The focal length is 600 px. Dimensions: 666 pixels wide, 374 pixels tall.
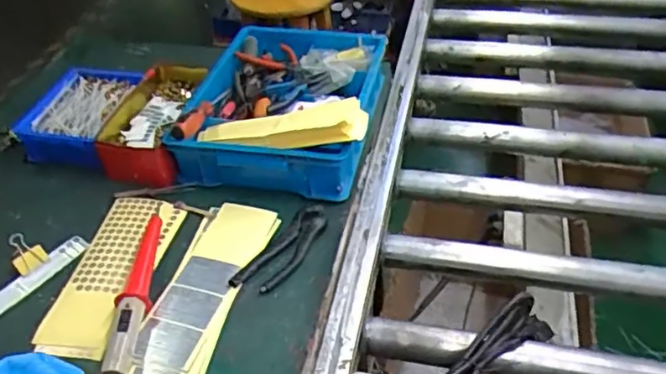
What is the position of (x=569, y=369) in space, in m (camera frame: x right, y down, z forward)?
(0.277, 0.214, 0.713)

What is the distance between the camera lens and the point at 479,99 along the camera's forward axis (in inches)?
47.03

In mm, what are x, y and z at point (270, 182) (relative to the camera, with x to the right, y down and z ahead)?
(-89, -7, 857)

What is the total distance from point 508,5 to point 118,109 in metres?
0.941

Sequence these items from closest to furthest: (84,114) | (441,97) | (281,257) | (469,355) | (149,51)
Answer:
(469,355) < (281,257) < (84,114) < (149,51) < (441,97)

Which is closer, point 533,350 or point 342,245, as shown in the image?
point 533,350

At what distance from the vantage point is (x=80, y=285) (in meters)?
0.748

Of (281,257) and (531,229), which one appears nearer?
(281,257)

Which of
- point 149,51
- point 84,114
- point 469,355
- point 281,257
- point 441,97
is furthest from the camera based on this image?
point 441,97

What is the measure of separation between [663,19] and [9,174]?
137.6 centimetres

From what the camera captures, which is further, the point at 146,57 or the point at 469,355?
the point at 146,57

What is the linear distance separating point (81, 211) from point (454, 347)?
21.30 inches

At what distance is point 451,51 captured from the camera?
1249 millimetres

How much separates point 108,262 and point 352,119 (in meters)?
0.372

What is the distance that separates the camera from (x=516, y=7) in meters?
1.409

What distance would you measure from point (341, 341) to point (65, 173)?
0.481m

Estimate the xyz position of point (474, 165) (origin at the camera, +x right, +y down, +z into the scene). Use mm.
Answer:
(267, -40, 1149)

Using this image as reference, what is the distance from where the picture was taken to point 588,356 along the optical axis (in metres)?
0.718

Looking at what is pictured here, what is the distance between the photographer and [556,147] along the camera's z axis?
3.426 ft

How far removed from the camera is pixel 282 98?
0.916 m

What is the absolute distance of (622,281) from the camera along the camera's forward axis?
0.794 m

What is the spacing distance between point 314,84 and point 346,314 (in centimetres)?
39.3

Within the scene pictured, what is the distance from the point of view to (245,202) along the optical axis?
0.853 metres
